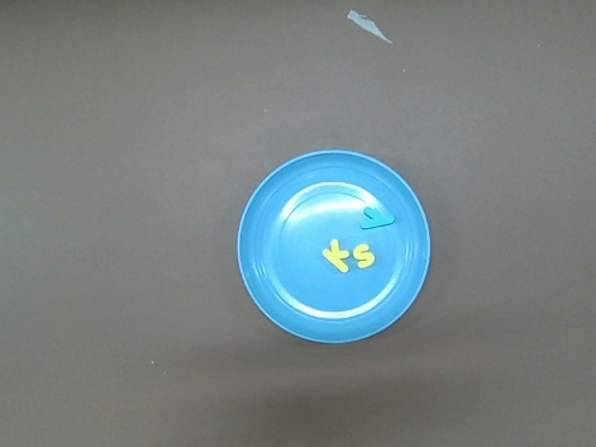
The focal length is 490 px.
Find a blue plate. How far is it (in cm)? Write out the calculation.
Position in the image: (334, 246)
Endpoints: (238, 246), (429, 246)
Span in pixels = 429 - 238 = 191 px
True span ≈ 19.7 cm
Depth = focal length · true span / span in pixels = 490 · 19.7 / 191 = 50.5 cm
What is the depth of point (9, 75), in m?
0.53
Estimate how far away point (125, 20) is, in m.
0.52
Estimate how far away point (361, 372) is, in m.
0.54
